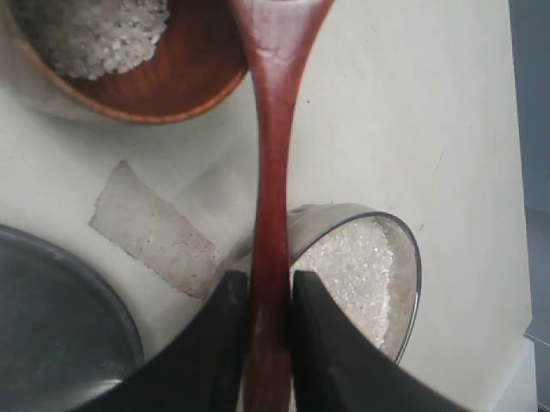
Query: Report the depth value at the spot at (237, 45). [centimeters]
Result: Around 12.0cm.
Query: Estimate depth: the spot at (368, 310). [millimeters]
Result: Roughly 247mm.
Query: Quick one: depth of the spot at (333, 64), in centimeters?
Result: The camera is 25.0cm from the spot at (333, 64).
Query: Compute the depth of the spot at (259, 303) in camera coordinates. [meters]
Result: 0.104m or so.
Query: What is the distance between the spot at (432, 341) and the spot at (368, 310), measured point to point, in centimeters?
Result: Best guess: 25.1cm.
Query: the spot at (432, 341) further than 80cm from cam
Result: no
